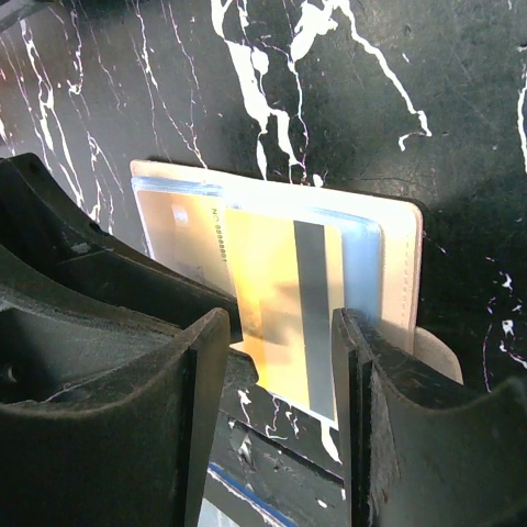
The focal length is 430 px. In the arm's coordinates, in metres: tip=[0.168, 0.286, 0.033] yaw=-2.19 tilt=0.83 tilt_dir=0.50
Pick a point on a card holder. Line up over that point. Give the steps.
Card holder: at (400, 275)
Where the gripper would land: (308, 298)
Gap right in the image ≈ 0.033 m
Gap up in the image ≈ 0.023 m
Image right, in the arm's axes = (cos(yaw), sin(yaw)) = (cos(-2.19), sin(-2.19)) = (-0.580, -0.814)
Image up, in the arm's axes = (-sin(yaw), cos(yaw)) = (0.814, -0.580)
Move = gap right × image right + gap up × image up = 0.033 × (-0.580, -0.814) + 0.023 × (0.814, -0.580) = (0.000, -0.040) m
Target = tip + move = (0.168, 0.286) + (0.000, -0.040) = (0.168, 0.246) m
Distance to move = √(0.000² + (-0.040)²) = 0.040 m
Lined up already (within 0.02 m)? 0.040 ≥ 0.02, so no
